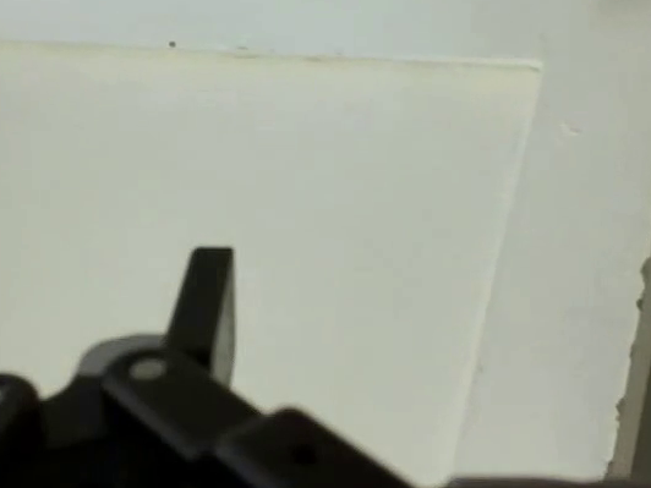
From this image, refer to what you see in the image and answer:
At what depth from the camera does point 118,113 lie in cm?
34.8

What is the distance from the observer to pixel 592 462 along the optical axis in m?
0.224

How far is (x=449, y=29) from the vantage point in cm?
27.6

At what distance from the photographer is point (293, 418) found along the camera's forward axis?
3.88 inches

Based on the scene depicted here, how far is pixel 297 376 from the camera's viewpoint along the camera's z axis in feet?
0.921

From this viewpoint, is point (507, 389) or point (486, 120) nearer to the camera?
point (507, 389)

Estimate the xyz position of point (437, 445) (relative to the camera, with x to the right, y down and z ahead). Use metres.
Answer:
(0.031, 0.055, 0.252)

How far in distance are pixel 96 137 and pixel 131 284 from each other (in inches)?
2.61

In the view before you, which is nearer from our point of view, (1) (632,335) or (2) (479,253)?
(1) (632,335)

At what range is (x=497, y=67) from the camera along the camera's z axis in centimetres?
26.8

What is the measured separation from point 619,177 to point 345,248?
0.281 ft

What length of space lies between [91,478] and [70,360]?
22.4 cm

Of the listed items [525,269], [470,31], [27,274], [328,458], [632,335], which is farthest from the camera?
[27,274]

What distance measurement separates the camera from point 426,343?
0.855 feet

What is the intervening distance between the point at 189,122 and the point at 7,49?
0.389ft

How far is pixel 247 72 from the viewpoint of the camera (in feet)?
1.046

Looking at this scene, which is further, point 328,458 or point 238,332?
point 238,332

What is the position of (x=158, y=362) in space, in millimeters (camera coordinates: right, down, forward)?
(-22, 15, 117)

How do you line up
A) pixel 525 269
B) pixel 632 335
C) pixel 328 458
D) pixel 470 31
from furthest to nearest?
1. pixel 470 31
2. pixel 525 269
3. pixel 632 335
4. pixel 328 458

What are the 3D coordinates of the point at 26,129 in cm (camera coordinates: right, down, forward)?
(-12.6, -4.9, 37.3)

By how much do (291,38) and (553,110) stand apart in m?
0.099

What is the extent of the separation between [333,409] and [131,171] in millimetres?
126

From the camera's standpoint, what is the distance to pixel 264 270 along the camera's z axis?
296 millimetres
